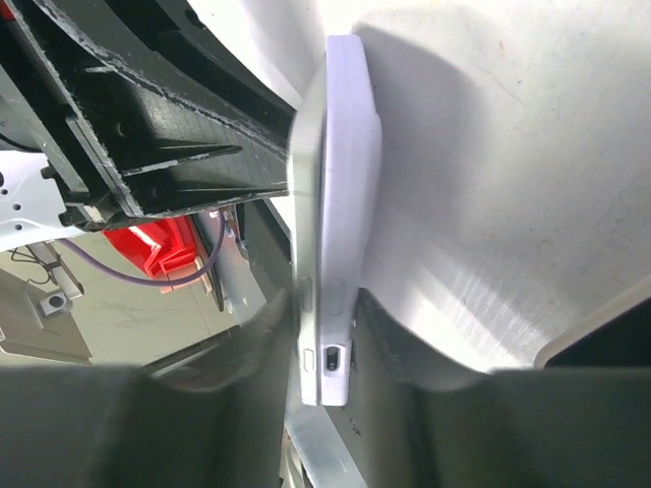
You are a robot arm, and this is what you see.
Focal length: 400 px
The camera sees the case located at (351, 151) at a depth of 0.094 m.
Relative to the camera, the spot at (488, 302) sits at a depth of 0.125 m.
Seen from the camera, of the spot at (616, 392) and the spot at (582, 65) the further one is the spot at (582, 65).
